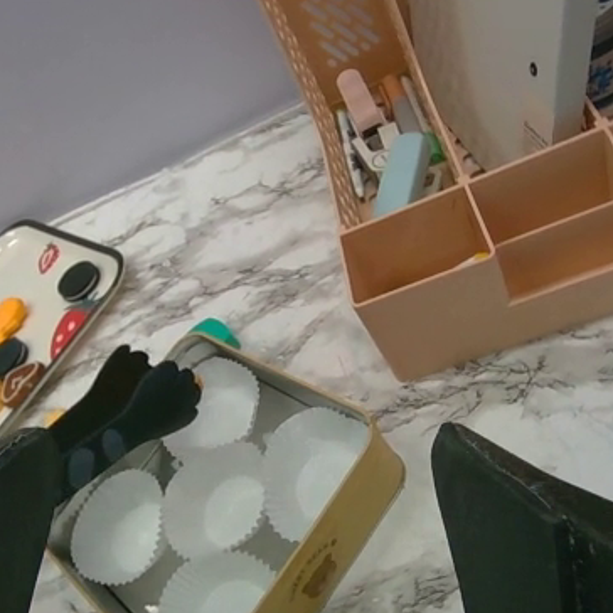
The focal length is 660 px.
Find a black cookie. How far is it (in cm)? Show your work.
Location: (78, 283)
Opposite edges: (63, 297), (95, 265)
Size in pixels = sqrt((95 - 63)^2 + (297 - 265)^2) = 45 px
Physical size: about 4.6 cm
Depth = focal length * physical size / size in pixels = 660 * 4.6 / 45 = 67.5 cm
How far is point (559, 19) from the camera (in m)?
0.338
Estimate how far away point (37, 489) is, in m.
0.136
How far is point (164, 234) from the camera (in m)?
0.667
